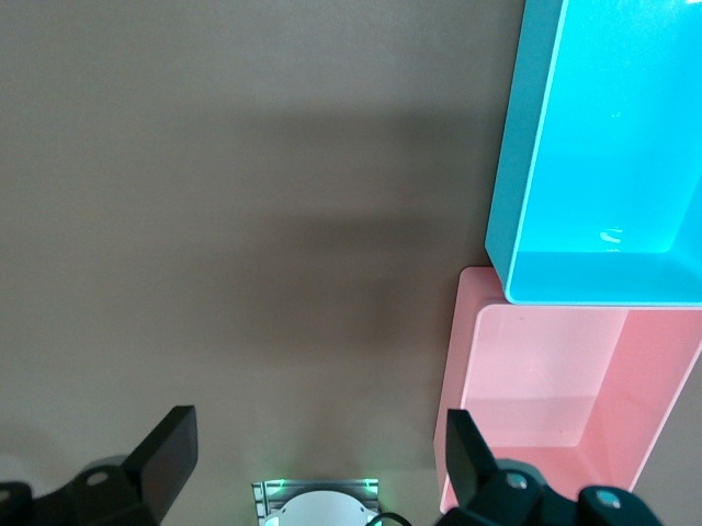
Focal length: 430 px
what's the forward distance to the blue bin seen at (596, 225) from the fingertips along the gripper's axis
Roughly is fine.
32 cm
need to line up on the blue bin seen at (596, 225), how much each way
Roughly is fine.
right: 29 cm, up: 7 cm
